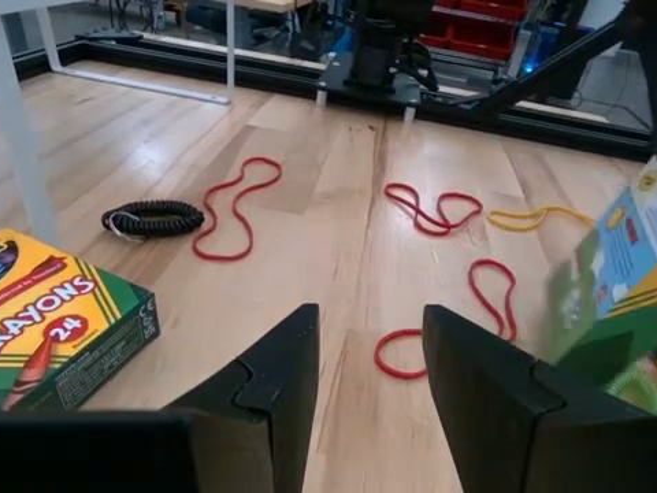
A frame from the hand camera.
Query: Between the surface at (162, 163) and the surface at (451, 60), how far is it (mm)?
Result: 3743
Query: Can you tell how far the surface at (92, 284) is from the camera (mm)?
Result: 202
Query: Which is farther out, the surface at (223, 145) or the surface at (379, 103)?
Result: surface at (379, 103)
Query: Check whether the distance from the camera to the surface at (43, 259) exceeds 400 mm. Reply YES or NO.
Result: NO
